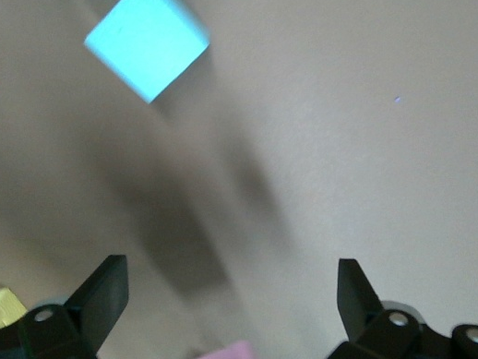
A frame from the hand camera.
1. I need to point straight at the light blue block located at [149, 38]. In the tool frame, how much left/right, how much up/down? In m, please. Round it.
0.06 meters left; 0.12 meters up
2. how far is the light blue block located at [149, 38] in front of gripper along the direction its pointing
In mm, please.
86 millimeters
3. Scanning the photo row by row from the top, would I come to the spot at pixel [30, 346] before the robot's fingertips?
no
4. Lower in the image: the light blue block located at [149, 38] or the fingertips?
the fingertips
